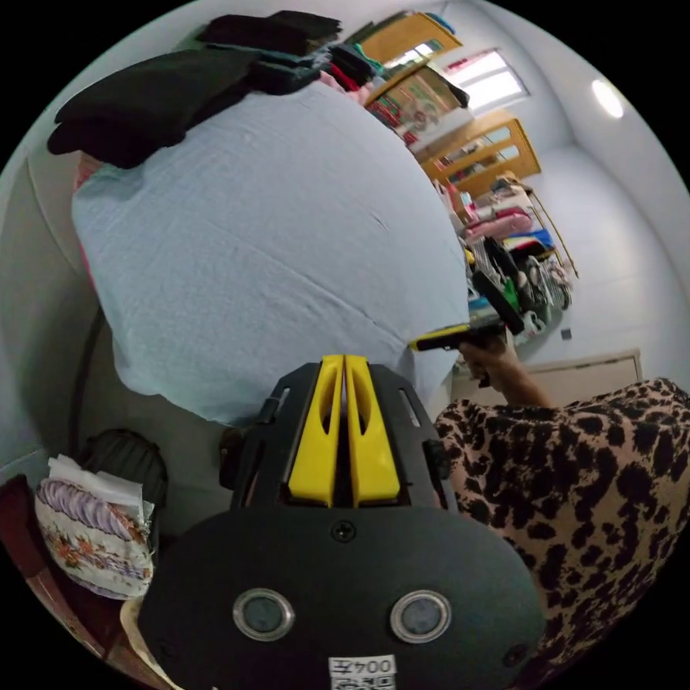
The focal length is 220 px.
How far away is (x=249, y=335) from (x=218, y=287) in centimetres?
6.5

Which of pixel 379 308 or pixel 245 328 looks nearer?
pixel 245 328

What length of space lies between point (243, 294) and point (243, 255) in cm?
4.9

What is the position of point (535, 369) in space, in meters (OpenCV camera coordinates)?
(2.224, 0.242, 1.974)

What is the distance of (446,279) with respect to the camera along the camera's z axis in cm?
64.2

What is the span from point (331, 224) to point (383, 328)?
202 millimetres

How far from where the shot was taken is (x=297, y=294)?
281 millimetres

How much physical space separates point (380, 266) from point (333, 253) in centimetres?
11.8

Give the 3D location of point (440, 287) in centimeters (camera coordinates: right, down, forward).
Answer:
(28.0, -17.3, 59.7)

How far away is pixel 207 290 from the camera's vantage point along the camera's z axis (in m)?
0.203

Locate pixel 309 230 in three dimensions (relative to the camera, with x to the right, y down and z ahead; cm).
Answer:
(-5.3, -17.5, 30.8)

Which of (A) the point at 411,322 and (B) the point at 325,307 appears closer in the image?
(B) the point at 325,307

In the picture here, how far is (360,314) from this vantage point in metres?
0.355

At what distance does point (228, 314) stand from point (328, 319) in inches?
5.46

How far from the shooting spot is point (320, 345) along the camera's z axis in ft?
0.966

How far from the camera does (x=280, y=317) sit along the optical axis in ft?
0.856

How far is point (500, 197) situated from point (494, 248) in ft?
5.008

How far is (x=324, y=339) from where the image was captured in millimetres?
301

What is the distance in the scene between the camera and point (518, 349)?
7.125ft

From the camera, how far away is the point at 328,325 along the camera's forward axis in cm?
30.8
